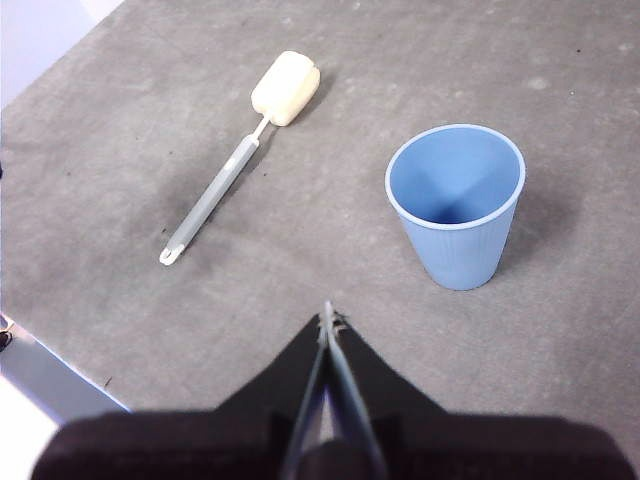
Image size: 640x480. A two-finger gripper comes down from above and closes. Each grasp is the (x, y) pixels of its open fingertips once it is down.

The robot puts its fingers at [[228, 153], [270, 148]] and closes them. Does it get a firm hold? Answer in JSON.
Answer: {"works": true}

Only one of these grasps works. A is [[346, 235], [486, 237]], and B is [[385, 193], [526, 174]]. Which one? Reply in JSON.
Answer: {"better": "B", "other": "finger_hits_object"}

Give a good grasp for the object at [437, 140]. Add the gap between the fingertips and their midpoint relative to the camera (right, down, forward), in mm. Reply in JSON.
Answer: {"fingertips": [[385, 207], [530, 190]], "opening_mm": 90, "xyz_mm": [82, -26, 293]}

